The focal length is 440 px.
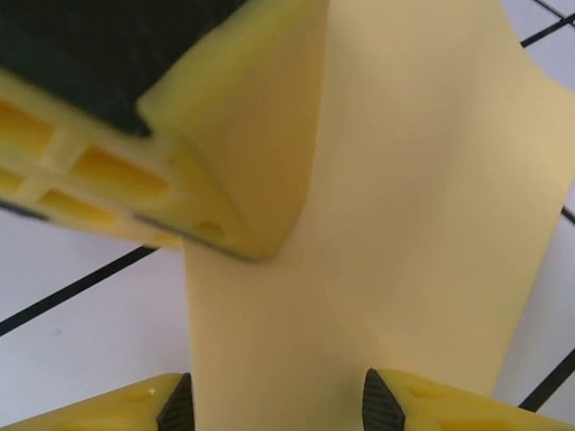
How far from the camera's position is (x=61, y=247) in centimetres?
13.0

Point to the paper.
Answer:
(405, 218)

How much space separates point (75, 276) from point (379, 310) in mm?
89

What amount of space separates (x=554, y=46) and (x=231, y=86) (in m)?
0.225

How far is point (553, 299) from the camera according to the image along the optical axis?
0.139m

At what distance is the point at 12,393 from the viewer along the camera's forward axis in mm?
107

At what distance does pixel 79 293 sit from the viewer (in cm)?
12.3

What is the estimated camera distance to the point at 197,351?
116 mm

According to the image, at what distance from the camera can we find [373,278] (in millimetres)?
134

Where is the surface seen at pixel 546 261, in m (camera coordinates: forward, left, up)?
(0.147, -0.085, -0.015)

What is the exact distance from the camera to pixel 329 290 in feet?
0.427

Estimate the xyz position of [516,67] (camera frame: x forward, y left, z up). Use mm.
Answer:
(187, -94, 61)

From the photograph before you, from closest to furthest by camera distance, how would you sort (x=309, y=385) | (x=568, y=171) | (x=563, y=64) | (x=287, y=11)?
(x=287, y=11)
(x=309, y=385)
(x=568, y=171)
(x=563, y=64)

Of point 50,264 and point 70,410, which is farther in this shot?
point 50,264

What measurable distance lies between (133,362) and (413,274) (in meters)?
0.085

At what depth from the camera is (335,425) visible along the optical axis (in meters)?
0.110

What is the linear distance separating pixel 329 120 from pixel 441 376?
9.2cm

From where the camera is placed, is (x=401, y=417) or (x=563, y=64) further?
(x=563, y=64)
